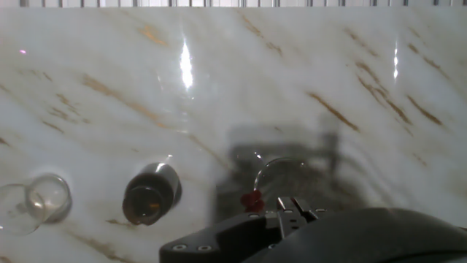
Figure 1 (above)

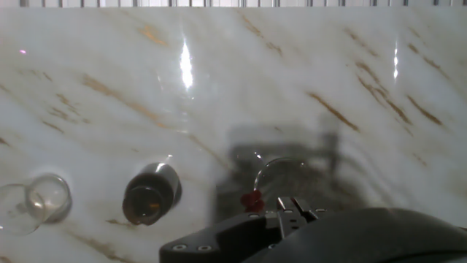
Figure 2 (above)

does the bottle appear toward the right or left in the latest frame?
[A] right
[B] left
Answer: B
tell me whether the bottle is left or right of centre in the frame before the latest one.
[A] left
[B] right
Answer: A
